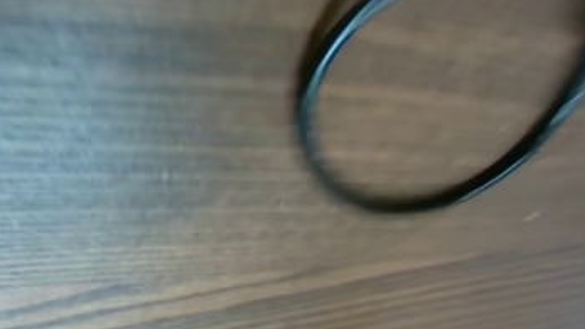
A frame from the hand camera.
**Tell me the distance from the viewpoint to point (338, 78). [inches] Format: JSON**
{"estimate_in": 5.8}

**distance camera point (467, 14)
[inches] Format: JSON**
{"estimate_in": 6.0}

**Which of point (22, 108) or point (488, 41) is the shorter distance from the camera? Format: JSON**
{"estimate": "point (22, 108)"}

**Please report the distance between the lens and point (577, 83). [inches] Format: JSON**
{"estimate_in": 7.4}

**checking depth order, point (260, 264) or point (179, 171) nearer the camera? Format: JSON**
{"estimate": "point (179, 171)"}

**distance point (488, 41) and point (467, 14)
[inches] Format: JSON**
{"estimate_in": 0.5}

